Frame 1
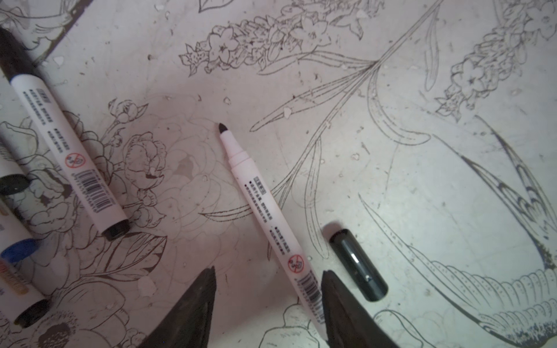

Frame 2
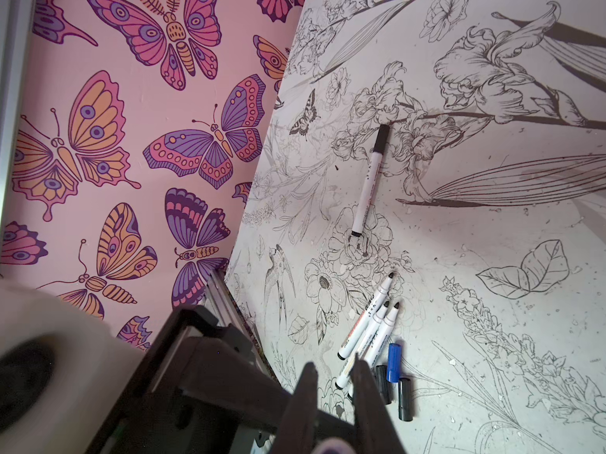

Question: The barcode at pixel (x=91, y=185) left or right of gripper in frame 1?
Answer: left

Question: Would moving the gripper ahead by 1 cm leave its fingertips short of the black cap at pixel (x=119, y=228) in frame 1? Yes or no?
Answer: yes

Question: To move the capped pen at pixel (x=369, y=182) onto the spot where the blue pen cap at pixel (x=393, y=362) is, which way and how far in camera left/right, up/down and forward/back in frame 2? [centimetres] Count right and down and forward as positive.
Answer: 1.7, 18.7, -5.7

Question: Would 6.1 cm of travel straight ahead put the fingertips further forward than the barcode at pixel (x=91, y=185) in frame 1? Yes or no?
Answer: yes

